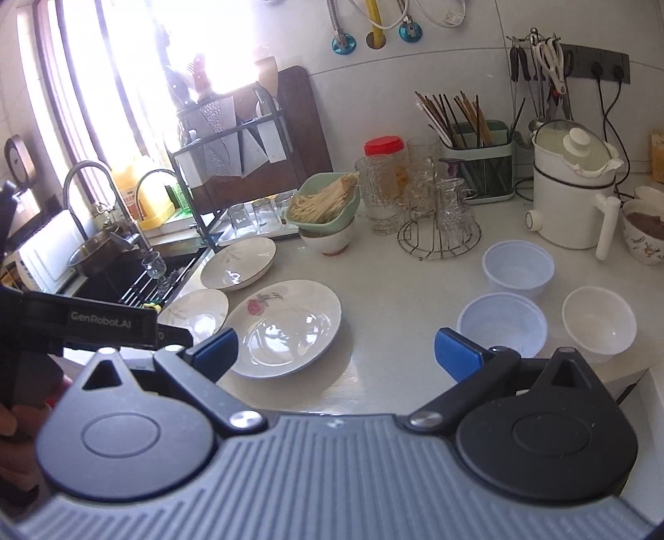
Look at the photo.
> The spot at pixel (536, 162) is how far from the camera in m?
0.449 metres.
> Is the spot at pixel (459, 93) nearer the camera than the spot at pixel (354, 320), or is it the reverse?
The spot at pixel (354, 320).
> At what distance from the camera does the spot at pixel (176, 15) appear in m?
0.566 metres.
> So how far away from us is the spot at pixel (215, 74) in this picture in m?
0.536 metres.
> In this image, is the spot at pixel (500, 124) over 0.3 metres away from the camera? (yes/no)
Yes.
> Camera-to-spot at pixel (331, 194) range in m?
0.544 metres.
